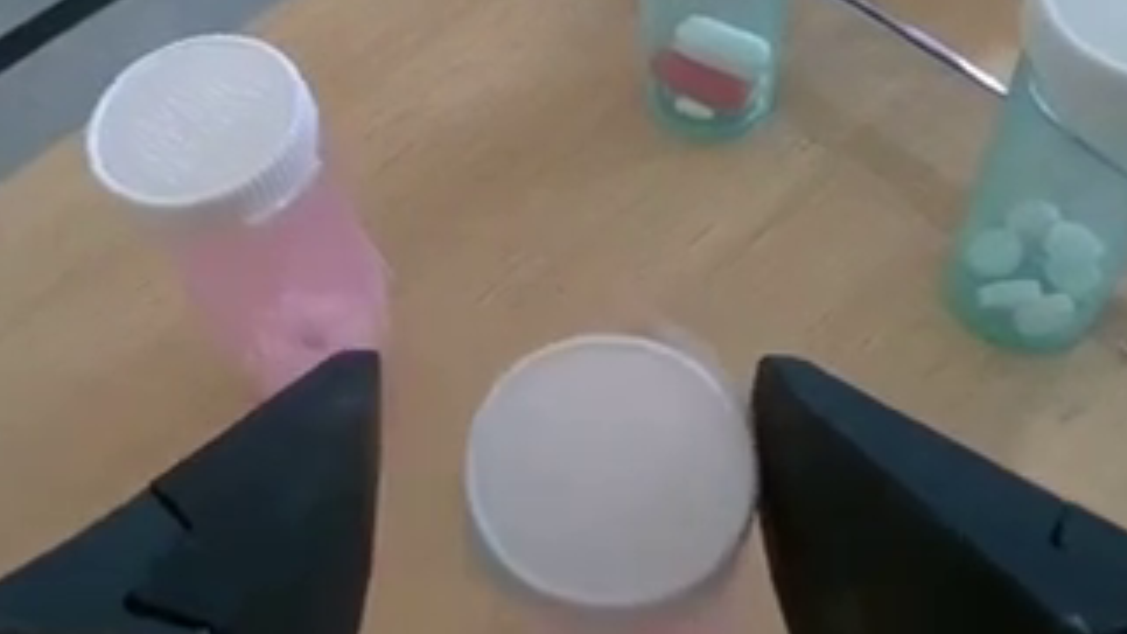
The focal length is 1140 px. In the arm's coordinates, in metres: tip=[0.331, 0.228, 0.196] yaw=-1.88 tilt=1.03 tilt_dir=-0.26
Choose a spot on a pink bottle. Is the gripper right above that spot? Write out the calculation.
Pink bottle: pixel (610, 446)
Going straight down, the gripper lands at: (572, 416)
Error right in the image: about 0.002 m
Error up in the image: about -0.004 m
Image right, in the arm's axes = (cos(yaw), sin(yaw)) = (cos(-1.88), sin(-1.88)) = (-0.304, -0.953)
Image up, in the arm's axes = (-sin(yaw), cos(yaw)) = (0.953, -0.304)
Move = error right * image right + error up * image up = 0.002 * (-0.304, -0.953) + (-0.004) * (0.953, -0.304) = (-0.004, -0.001) m
Goal = tip + move = (0.331, 0.228) + (-0.004, -0.001) = (0.327, 0.227) m
Distance to move = sqrt((-0.004)^2 + (-0.001)^2) = 0.004 m
Lined up (within 0.02 m)? 0.004 < 0.02, so yes
